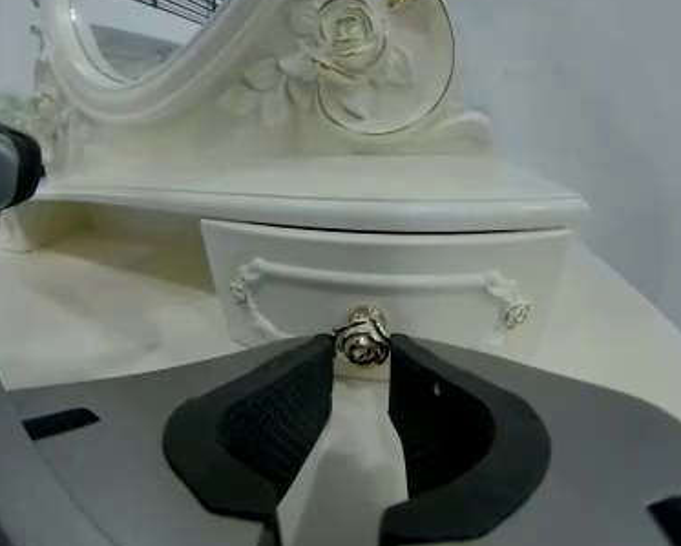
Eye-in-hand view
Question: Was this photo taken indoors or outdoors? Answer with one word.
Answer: Indoors

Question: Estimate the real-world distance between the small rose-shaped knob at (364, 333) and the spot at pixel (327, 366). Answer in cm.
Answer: 1.9 centimeters

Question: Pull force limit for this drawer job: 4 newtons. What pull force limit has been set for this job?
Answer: 4 newtons

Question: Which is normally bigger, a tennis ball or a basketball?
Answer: A basketball

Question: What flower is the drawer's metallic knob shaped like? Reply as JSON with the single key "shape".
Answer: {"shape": "rose"}

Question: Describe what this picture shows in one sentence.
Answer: A gripper with black fingers is at the knob of a small drawer on an ornate white dressing table with a mirror.

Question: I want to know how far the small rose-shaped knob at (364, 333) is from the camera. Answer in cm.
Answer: Somewhere near 11.0 centimeters.

